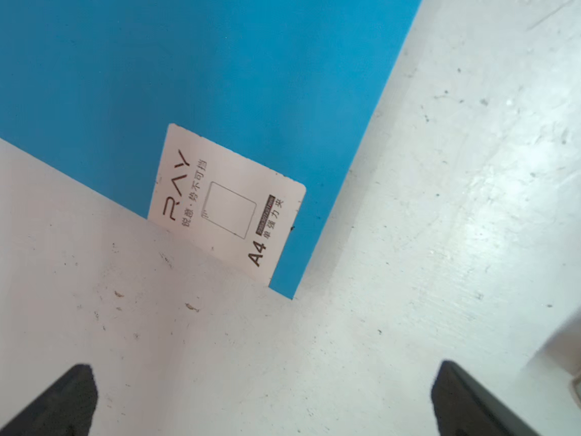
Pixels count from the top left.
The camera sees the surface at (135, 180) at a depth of 7.6 inches.
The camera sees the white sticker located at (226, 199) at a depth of 7.2 inches.
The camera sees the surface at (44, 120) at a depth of 7.7 inches.
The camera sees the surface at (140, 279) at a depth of 9.5 inches.
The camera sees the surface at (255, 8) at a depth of 6.0 inches.
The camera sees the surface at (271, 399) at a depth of 9.7 inches.
